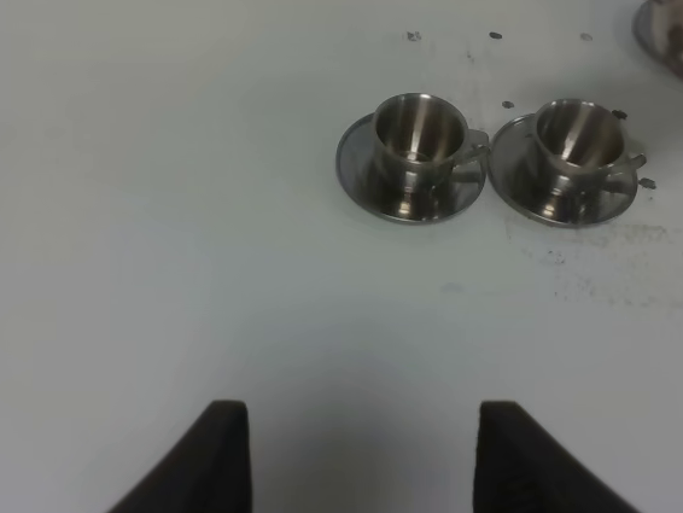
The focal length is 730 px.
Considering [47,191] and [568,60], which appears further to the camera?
[568,60]

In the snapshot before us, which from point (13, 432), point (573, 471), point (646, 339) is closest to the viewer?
point (573, 471)

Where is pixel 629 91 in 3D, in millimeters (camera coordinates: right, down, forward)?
(199, -115, 508)

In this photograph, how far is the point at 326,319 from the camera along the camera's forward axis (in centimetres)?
38.8

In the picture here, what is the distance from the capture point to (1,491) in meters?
0.327

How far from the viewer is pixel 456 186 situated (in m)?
0.437

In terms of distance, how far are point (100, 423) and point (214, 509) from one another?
10.76 inches

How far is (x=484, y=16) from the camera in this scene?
545 millimetres

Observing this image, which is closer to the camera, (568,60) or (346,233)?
(346,233)

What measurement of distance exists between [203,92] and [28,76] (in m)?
0.112

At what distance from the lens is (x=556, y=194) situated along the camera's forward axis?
1.420 ft

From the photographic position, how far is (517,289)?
0.407 metres

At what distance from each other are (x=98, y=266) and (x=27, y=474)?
4.45 inches

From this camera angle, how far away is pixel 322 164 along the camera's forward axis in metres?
0.450

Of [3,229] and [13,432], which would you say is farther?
[3,229]

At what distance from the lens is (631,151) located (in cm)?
47.2

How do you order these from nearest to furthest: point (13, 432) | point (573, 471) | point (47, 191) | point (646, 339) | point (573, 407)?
point (573, 471)
point (13, 432)
point (573, 407)
point (646, 339)
point (47, 191)

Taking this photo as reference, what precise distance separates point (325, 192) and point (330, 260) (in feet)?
0.162

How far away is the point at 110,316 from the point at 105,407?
1.95 inches

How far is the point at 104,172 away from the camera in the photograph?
434 millimetres

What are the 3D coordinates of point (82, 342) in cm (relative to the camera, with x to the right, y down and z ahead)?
(-12.9, 4.3, 37.0)

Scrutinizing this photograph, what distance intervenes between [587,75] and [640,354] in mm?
219

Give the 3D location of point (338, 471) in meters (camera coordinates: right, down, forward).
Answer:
(-0.001, 0.100, 0.342)
